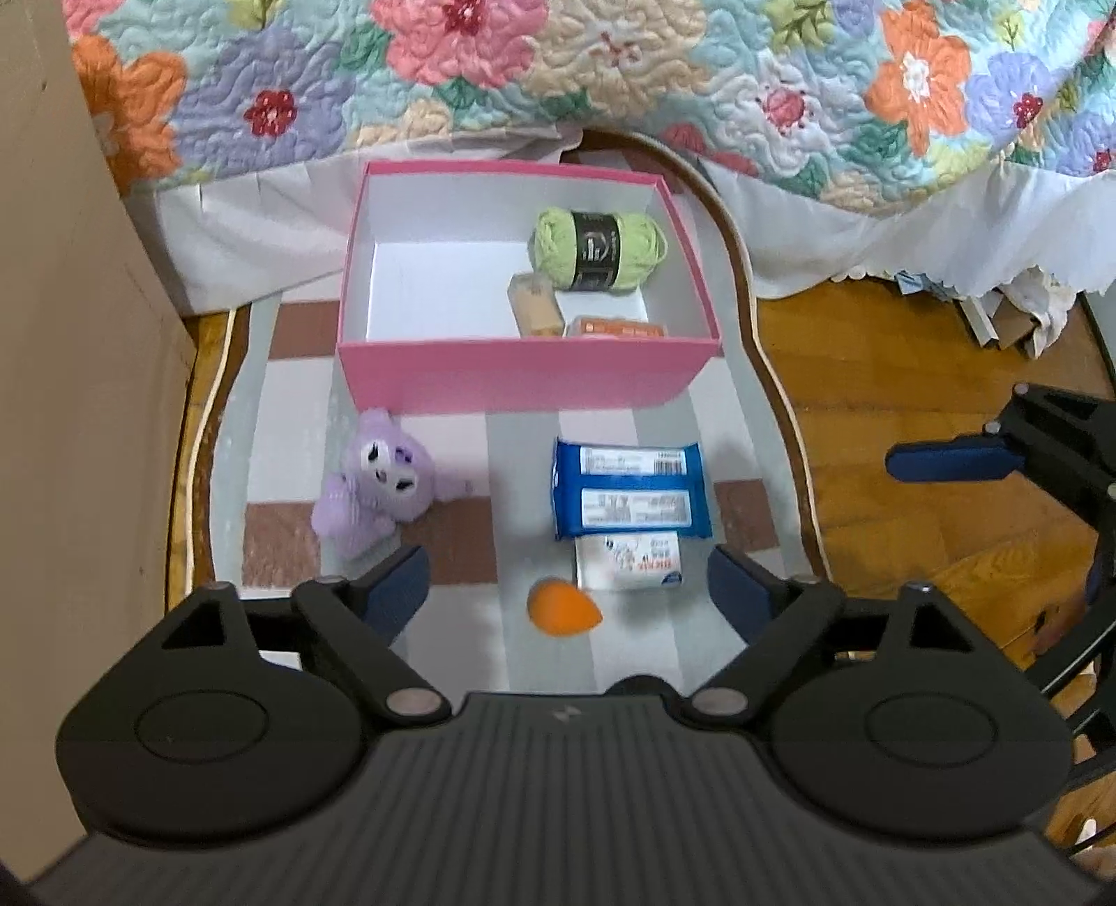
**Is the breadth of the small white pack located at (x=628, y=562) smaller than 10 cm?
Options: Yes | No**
Yes

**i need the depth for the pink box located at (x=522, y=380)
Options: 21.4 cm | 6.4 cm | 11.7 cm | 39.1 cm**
39.1 cm

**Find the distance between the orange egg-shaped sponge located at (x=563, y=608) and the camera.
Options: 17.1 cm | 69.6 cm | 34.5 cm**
34.5 cm

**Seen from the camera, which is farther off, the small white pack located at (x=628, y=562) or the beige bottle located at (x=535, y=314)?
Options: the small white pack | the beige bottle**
the beige bottle

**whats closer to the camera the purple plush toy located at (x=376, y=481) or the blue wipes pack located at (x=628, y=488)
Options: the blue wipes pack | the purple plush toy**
the purple plush toy

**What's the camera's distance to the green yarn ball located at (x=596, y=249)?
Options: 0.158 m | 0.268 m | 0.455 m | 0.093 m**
0.455 m

